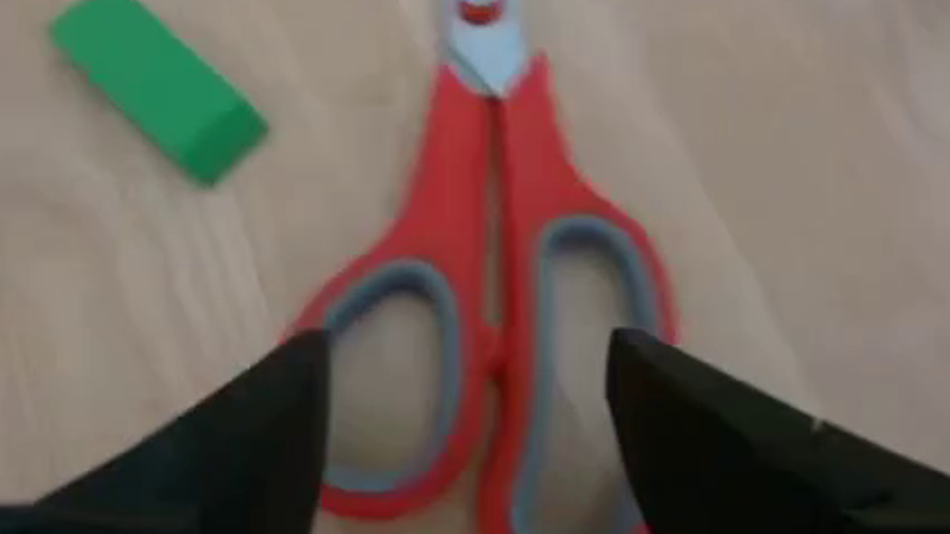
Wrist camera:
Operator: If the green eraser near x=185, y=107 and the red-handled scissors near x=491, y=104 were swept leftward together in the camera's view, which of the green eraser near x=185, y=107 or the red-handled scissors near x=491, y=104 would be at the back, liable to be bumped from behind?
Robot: the red-handled scissors
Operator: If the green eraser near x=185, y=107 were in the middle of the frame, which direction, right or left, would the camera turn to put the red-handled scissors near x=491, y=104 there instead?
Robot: right
